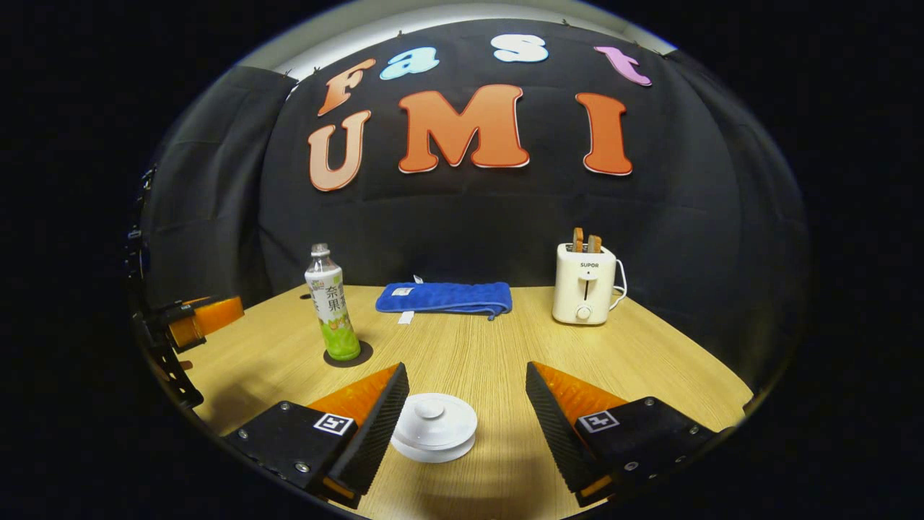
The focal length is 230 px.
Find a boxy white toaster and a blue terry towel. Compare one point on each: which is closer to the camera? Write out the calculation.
Boxy white toaster: pixel (585, 269), depth ≈ 40.9 cm
Blue terry towel: pixel (406, 297), depth ≈ 60.2 cm
Comparison: 40.9 < 60.2
Closer to the camera: boxy white toaster
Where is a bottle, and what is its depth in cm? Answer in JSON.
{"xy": [325, 273], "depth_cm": 29.4}
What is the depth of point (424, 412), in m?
0.154
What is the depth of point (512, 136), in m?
0.565
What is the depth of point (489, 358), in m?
0.354
